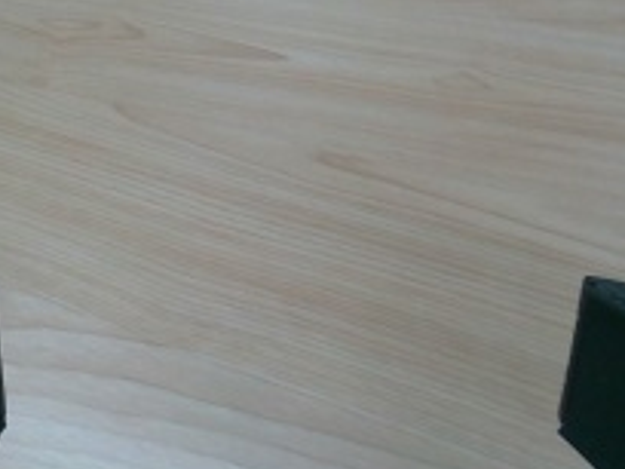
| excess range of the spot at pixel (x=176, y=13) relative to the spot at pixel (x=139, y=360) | 125 millimetres |
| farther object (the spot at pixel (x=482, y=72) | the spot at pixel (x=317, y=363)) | The spot at pixel (x=482, y=72) |
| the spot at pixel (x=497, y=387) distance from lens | 187 millimetres |
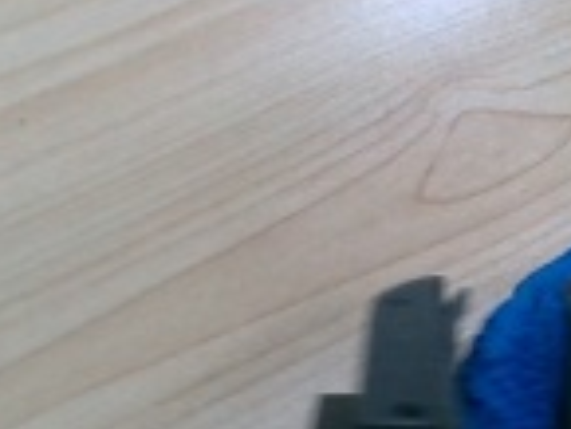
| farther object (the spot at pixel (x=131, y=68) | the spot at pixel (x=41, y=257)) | The spot at pixel (x=131, y=68) |
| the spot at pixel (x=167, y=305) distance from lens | 124 millimetres |
